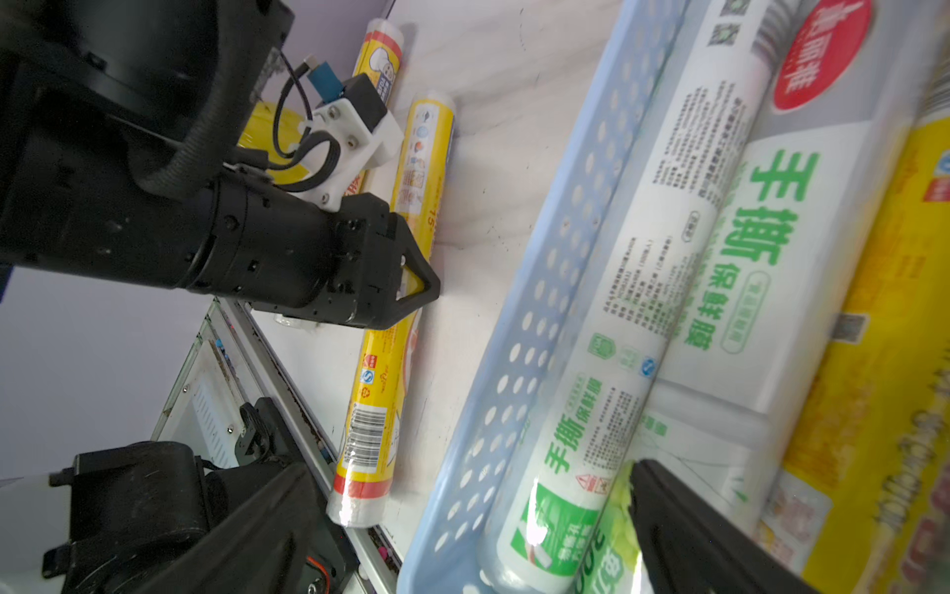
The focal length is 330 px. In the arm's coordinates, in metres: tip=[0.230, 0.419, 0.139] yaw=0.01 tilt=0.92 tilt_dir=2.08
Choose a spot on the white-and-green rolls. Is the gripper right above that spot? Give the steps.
White-and-green rolls: pixel (616, 360)
Where the gripper would land: (555, 452)
Offset right in the image ≈ 0.030 m
Offset up in the image ≈ 0.038 m
Image right, in the arm's axes = (cos(yaw), sin(yaw)) = (cos(0.01), sin(0.01)) = (1.000, 0.010)
Image up, in the arm's axes = (-sin(yaw), cos(yaw)) = (-0.010, 1.000)
Move = offset right × image right + offset up × image up = 0.030 × (1.000, 0.010) + 0.038 × (-0.010, 1.000) = (0.030, 0.038) m
Target = tip + move = (0.230, 0.419) + (0.030, 0.038) = (0.260, 0.457) m
Distance to move = √(0.030² + 0.038²) = 0.048 m
Lined up (within 0.02 m)? 0.048 ≥ 0.02, so no
